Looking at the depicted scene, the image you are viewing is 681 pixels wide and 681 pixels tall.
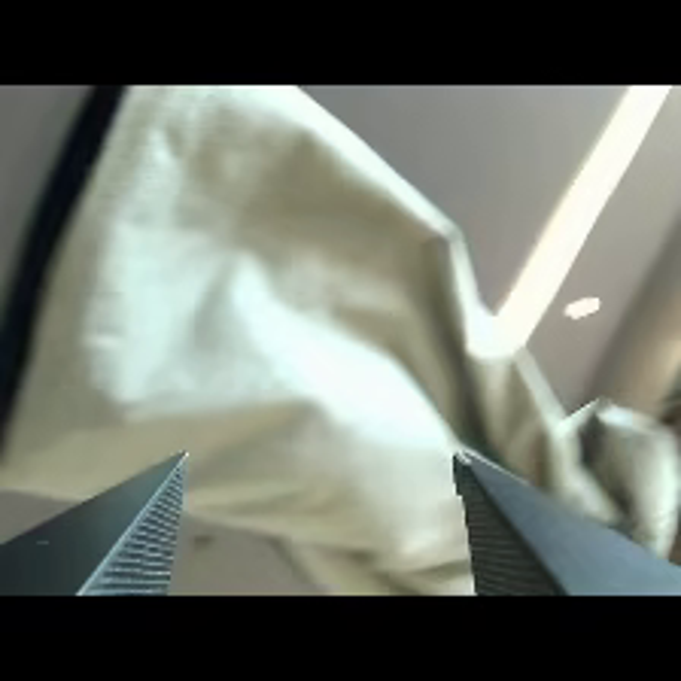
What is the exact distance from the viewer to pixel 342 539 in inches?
11.79

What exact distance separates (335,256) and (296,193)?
0.032 metres

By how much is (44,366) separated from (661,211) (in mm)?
338

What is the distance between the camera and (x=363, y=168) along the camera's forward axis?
0.276m

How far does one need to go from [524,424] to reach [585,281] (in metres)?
0.081

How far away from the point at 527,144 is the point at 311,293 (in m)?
0.135

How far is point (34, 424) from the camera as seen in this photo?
0.222 m

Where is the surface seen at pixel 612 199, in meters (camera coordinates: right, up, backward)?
(0.152, 0.080, -0.377)

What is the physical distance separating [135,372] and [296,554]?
0.110 metres

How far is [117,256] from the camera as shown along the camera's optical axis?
0.740ft

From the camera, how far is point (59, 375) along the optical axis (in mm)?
222

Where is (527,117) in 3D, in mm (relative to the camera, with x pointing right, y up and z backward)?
(95, 108, -333)

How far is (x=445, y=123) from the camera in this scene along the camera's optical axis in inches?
12.08

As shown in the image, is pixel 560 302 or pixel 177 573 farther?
pixel 560 302

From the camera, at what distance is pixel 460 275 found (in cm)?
32.0

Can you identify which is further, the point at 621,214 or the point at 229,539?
the point at 621,214

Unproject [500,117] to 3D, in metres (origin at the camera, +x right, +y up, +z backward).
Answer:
(0.081, 0.105, -0.324)

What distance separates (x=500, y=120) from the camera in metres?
0.324

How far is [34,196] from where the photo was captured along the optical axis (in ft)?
0.718

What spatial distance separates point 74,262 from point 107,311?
0.018 meters
